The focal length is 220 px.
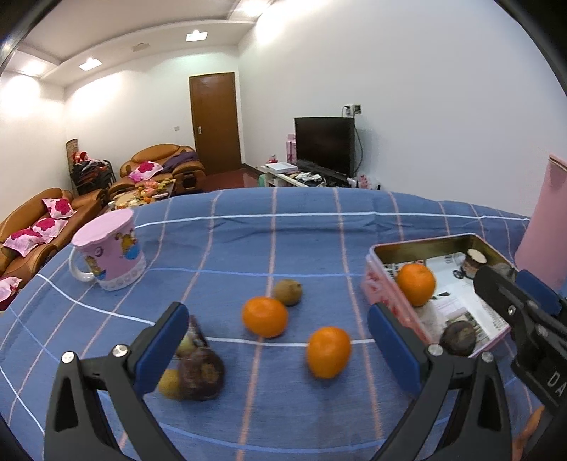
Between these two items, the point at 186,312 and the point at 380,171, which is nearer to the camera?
the point at 186,312

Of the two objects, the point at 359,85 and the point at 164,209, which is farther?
the point at 359,85

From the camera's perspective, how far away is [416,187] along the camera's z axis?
1.10 m

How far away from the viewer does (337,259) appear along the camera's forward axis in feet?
0.86

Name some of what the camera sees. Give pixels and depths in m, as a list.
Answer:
- pink mug (110,255): 0.209 m
- dark purple fruit (200,376): 0.121 m
- brown kiwi-like fruit (288,292): 0.201 m

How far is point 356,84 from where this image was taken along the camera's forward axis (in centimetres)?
122.3

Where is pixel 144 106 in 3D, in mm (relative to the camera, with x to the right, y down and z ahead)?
(-2407, -2480, 2819)

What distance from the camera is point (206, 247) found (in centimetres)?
29.1

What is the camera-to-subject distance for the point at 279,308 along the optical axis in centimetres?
17.4

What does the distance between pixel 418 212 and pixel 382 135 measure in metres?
1.27

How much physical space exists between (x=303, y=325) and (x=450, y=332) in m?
0.14

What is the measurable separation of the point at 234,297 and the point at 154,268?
0.454 ft

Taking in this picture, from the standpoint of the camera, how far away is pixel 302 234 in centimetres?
28.3

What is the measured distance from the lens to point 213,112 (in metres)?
3.47

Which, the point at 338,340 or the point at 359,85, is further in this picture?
the point at 359,85

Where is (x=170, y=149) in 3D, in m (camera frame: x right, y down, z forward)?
(-1.807, -1.585, 3.137)

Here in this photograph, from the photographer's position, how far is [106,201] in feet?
8.22

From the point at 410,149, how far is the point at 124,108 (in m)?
4.34
